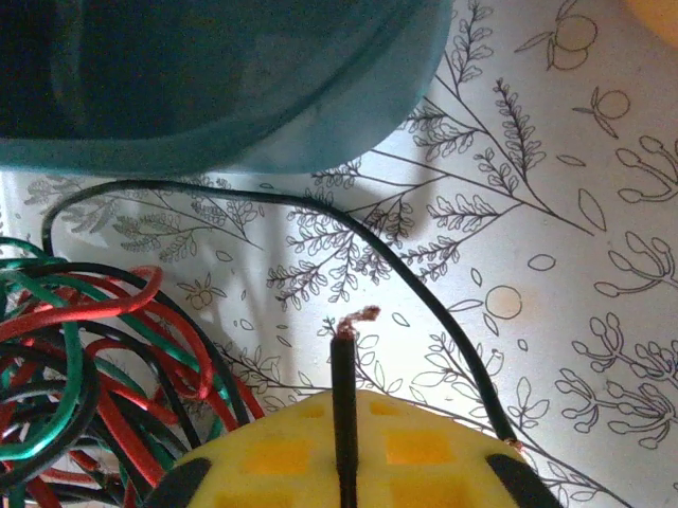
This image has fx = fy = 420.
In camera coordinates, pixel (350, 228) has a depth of 121 millimeters.
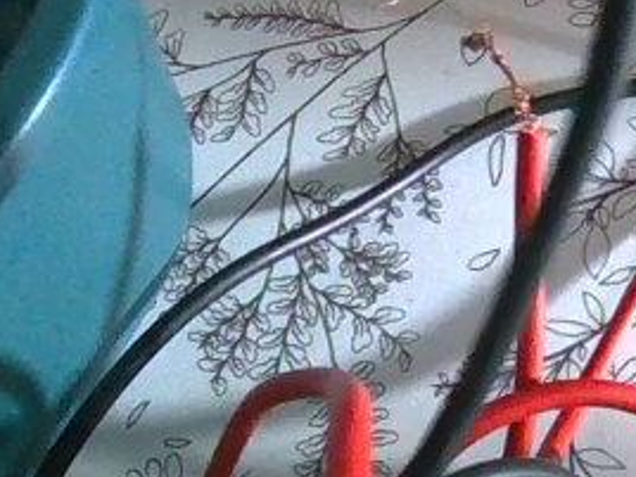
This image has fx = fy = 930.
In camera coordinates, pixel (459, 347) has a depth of 140 millimeters.
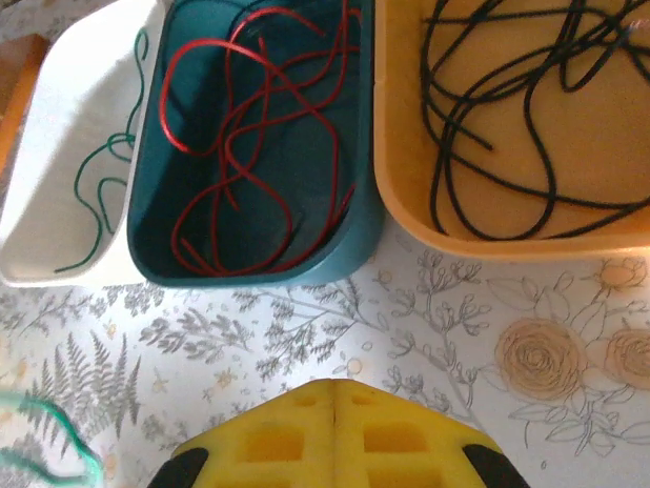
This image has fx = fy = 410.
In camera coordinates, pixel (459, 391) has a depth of 209 millimeters.
